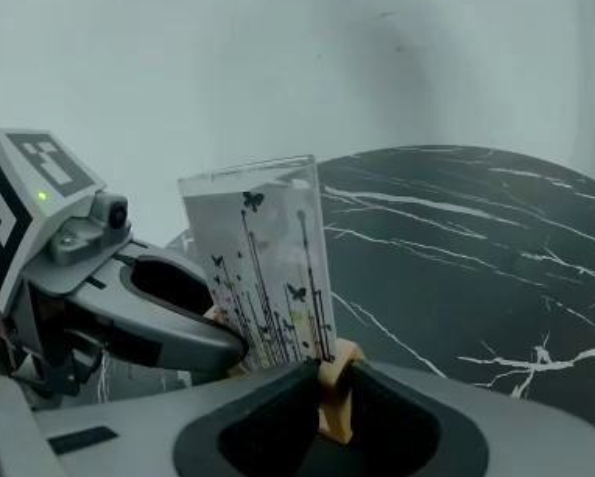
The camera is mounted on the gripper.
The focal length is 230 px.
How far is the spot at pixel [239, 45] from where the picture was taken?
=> Around 43.4cm.
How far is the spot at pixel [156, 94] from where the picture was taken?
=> Around 50.5cm.
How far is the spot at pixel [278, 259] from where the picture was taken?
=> Around 10.6cm.
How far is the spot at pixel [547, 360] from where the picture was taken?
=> Around 8.4cm.
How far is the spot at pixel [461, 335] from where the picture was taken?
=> Around 12.7cm.
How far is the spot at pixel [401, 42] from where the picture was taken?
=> Around 37.3cm.
